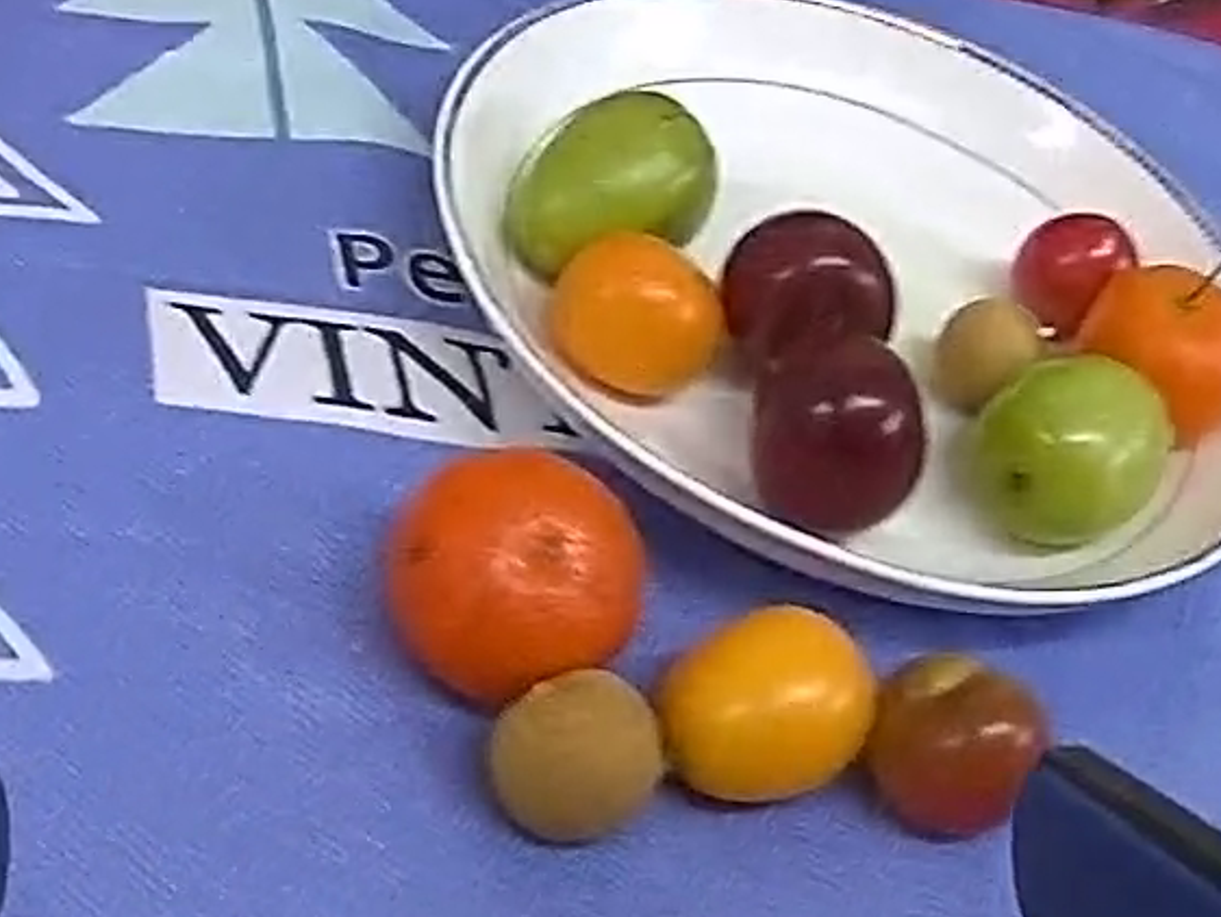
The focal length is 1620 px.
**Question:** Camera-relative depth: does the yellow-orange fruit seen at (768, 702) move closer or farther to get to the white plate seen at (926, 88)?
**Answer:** Farther.

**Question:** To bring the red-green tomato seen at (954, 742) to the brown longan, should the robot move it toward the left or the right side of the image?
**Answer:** Left.

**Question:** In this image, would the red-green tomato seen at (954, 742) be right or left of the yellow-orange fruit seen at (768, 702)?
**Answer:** Right.

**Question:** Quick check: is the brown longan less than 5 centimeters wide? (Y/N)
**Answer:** Y.

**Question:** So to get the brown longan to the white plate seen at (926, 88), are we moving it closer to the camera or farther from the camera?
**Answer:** Farther.

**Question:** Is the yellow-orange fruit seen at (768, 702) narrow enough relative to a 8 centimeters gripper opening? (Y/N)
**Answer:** Y.

